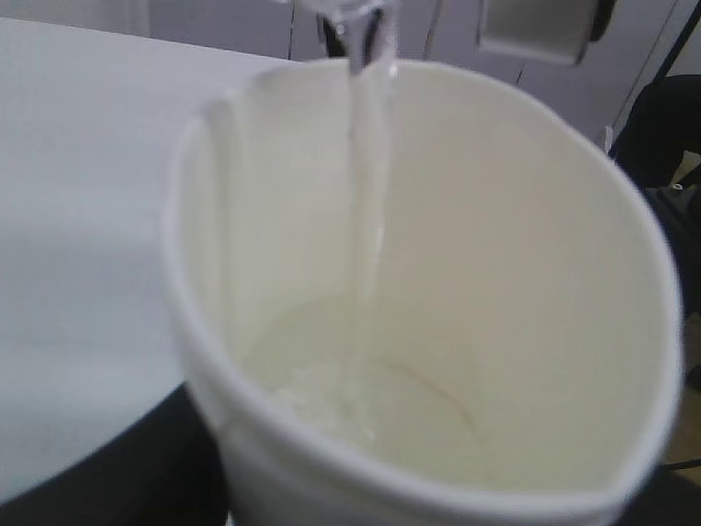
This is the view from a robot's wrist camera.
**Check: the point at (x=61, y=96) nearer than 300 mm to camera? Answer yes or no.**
No.

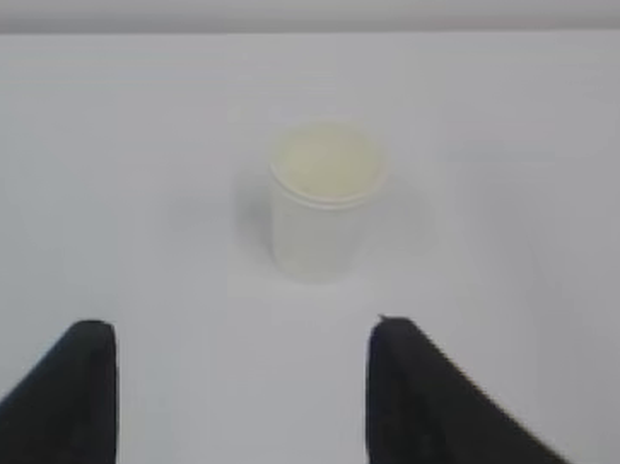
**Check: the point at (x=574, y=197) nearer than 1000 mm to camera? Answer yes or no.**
Yes.

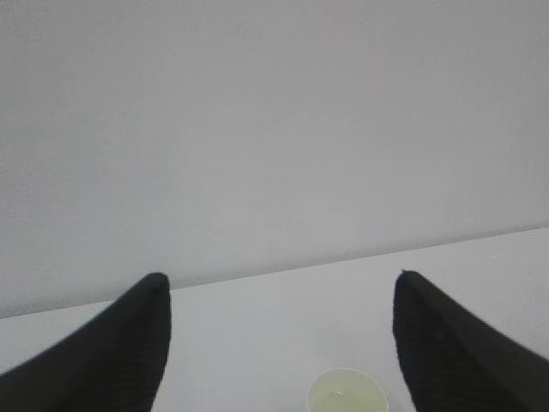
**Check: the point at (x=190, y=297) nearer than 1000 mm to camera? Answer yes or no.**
Yes.

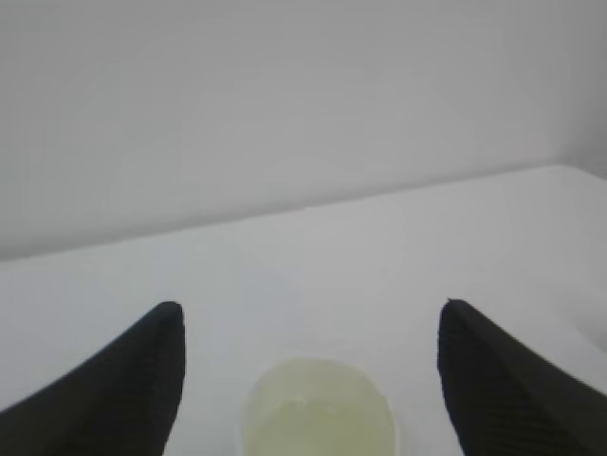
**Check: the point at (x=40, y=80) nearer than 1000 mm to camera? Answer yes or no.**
Yes.

